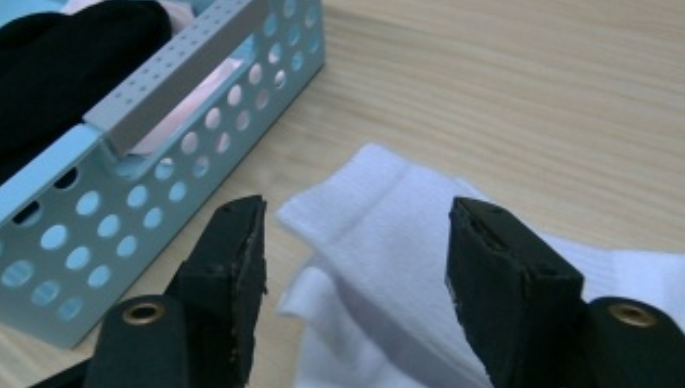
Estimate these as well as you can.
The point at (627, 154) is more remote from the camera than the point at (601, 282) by 4 cm.
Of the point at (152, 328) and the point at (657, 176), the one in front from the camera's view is the point at (152, 328).
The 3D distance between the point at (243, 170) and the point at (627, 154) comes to 17 cm.
